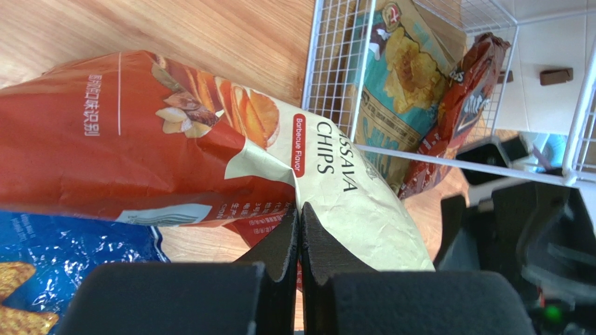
Prompt: How far away does point (x=578, y=301) sit from the point where this was shot?
Response: about 19.7 centimetres

Prompt: Give the 3D distance separating point (x=578, y=301) and point (x=165, y=149).
Response: about 26.5 centimetres

Prompt: Is point (x=331, y=33) nearer the camera than point (x=165, y=149) is? True or false?
Response: false

Prompt: Measure point (x=394, y=188) to point (x=481, y=239), straight line.
Response: about 13.2 centimetres

Prompt: Where along the depth axis is point (x=394, y=188), counting from the camera?
Response: about 38.7 centimetres

Prompt: Point (x=413, y=140) — depth?
Response: about 41.1 centimetres

